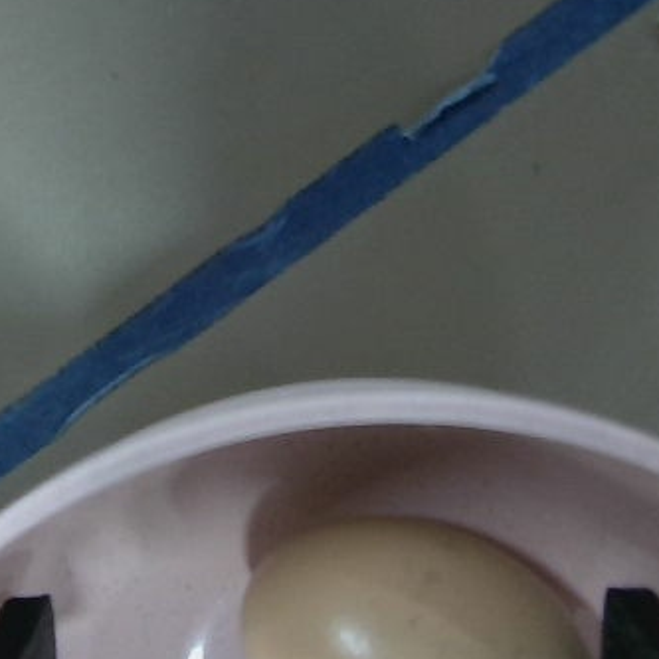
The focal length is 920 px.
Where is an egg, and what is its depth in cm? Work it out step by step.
Location: (406, 642)
Opposite edges: (244, 640), (580, 640)
Size in pixels = 580 − 244 = 336 px
Physical size ≈ 5.6 cm
Depth = focal length × physical size ÷ size in pixels = 920 × 5.6 ÷ 336 = 15.3 cm
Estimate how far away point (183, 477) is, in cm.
15.9
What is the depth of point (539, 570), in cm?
16.3
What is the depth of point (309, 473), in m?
0.161
